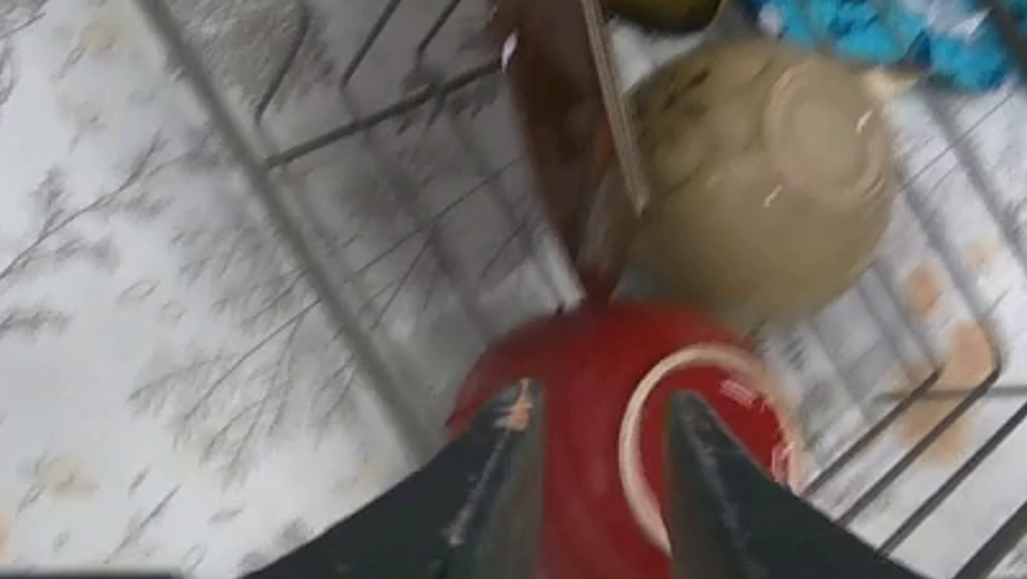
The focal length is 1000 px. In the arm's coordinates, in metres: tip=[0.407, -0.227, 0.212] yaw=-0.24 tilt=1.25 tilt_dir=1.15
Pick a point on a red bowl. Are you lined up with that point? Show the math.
Red bowl: at (582, 368)
Where the gripper would land, going straight down: (317, 518)
Error right in the picture ≈ 0.050 m
Error up in the picture ≈ 0.036 m
Picture right, in the arm's axes = (cos(yaw), sin(yaw)) = (cos(-0.24), sin(-0.24)) = (0.971, -0.238)
Picture up, in the arm's axes = (-sin(yaw), cos(yaw)) = (0.238, 0.971)
Move = error right × picture right + error up × picture up = 0.050 × (0.971, -0.238) + 0.036 × (0.238, 0.971) = (0.057, 0.023) m
Target = tip + move = (0.407, -0.227) + (0.057, 0.023) = (0.464, -0.204) m
Length of the move = √(0.057² + 0.023²) = 0.061 m
Lined up (within 0.02 m)? 0.061 ≥ 0.02, so no
